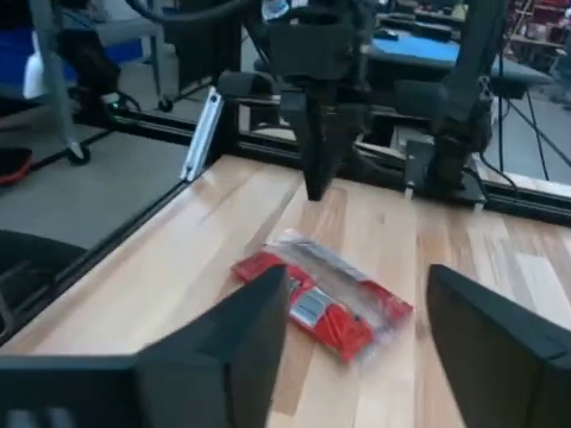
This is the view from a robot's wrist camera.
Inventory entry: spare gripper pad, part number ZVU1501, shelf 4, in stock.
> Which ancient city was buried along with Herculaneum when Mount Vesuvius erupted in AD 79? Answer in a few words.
The Roman city of Pompeii
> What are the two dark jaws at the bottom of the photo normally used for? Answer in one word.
Gripping
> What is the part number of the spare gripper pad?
The part number of the spare gripper pad is ZVU1501.
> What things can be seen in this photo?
There is a red and clear plastic package on a wooden tabletop, with dark gripper jaws in front and black robot equipment, a metal frame and cables behind.
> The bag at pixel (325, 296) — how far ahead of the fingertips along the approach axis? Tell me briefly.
Around 22.7 centimetres forward.
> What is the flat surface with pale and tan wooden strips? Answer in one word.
Table
